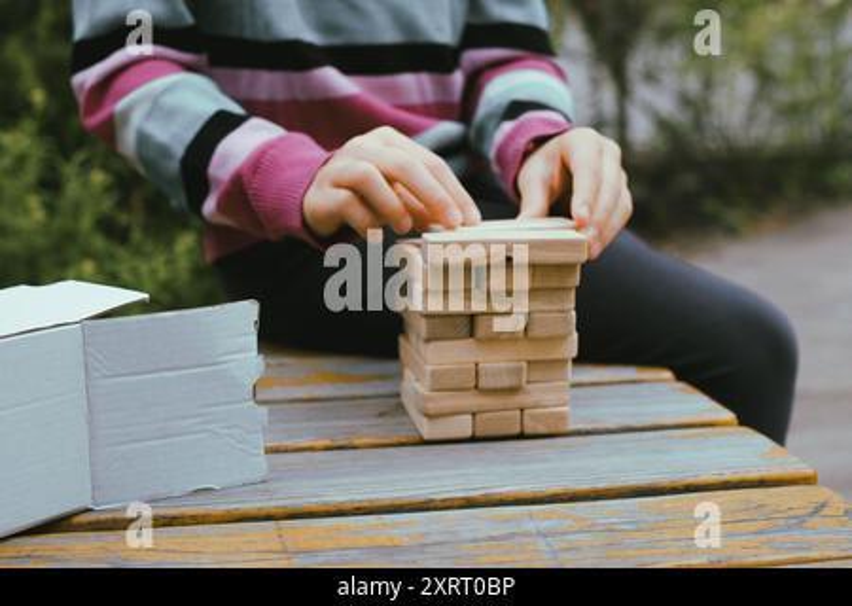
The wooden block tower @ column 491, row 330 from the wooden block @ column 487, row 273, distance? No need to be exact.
I'd say 3 centimetres.
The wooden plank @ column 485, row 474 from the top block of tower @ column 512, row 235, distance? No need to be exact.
I'd say 11 centimetres.
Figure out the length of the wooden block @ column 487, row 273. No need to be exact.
Around 8 centimetres long.
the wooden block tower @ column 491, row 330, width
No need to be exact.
About 8 centimetres across.
